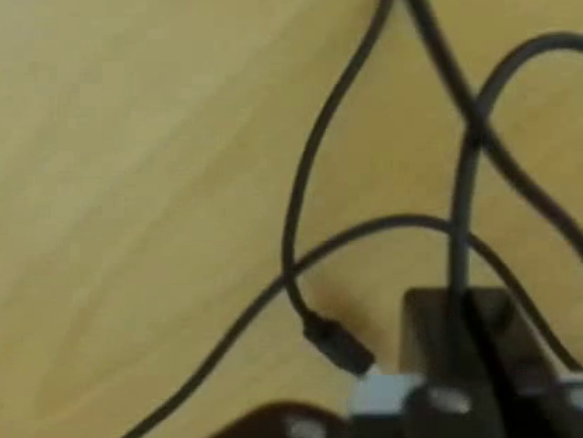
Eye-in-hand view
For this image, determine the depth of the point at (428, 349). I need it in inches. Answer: The camera is 5.7 in from the point at (428, 349).
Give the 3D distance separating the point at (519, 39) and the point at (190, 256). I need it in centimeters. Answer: Around 10.9 cm, point to point.
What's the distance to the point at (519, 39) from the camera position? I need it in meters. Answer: Roughly 0.275 m.
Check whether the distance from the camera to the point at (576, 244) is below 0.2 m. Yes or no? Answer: No.
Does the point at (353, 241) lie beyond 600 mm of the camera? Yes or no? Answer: No.
